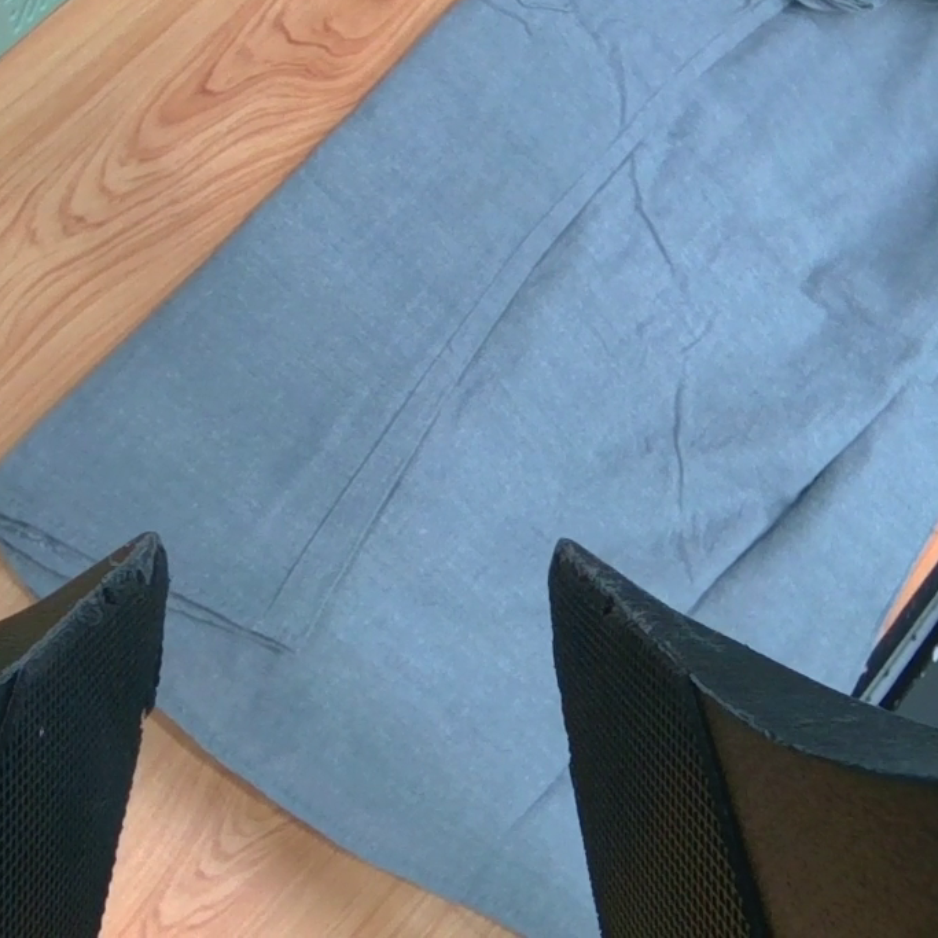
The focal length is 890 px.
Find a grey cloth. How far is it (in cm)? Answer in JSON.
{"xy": [637, 308], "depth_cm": 37.9}
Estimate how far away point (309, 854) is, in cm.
34.3
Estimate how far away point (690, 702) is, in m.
0.085
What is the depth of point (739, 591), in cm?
38.6
